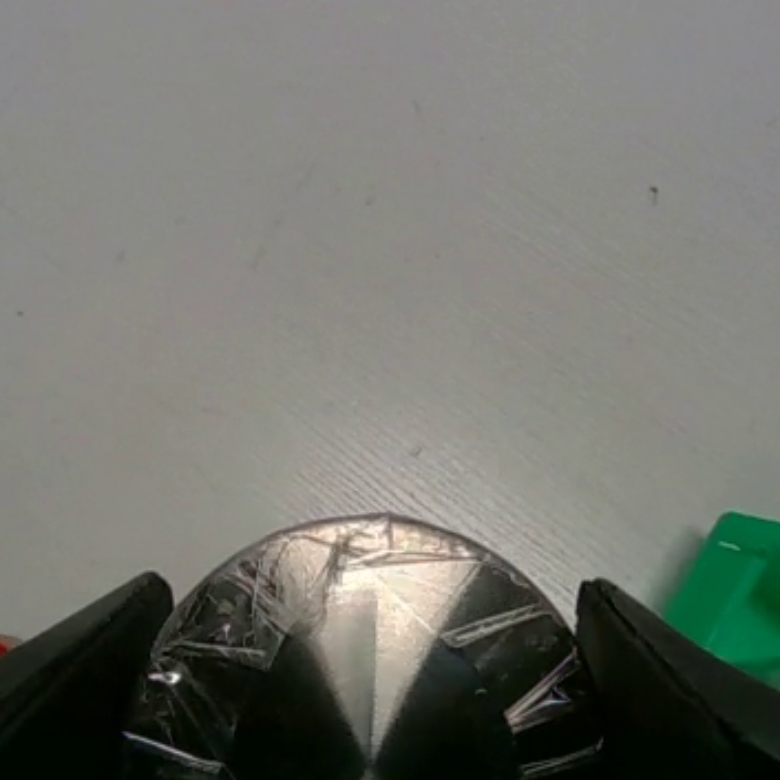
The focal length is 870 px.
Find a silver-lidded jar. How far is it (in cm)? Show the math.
Pixel: (361, 765)
Edges: (127, 765), (597, 765)
Apparent size = 597 - 127 = 470 px
Real size ≈ 6.3 cm
Depth = focal length × real size / apparent size = 870 × 6.3 / 470 = 11.7 cm
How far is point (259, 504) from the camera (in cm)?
37.8
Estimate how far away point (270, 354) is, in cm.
39.3
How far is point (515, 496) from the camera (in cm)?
38.4
